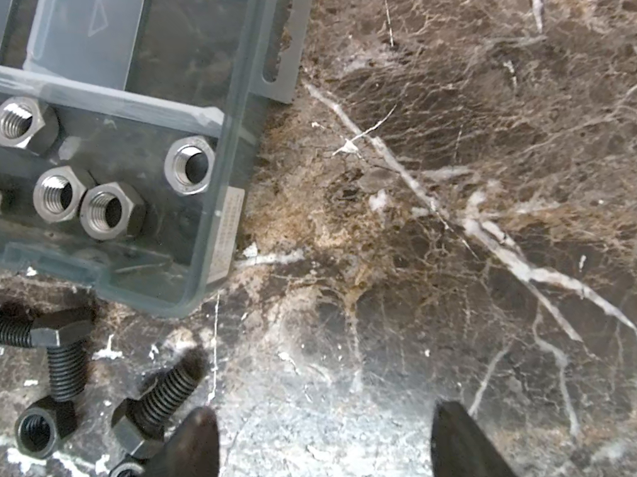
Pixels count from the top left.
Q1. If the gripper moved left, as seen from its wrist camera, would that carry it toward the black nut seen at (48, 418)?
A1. Yes

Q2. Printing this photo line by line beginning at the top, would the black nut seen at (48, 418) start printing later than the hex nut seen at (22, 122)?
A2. Yes

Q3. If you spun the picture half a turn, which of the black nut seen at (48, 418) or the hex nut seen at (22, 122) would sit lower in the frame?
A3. The hex nut

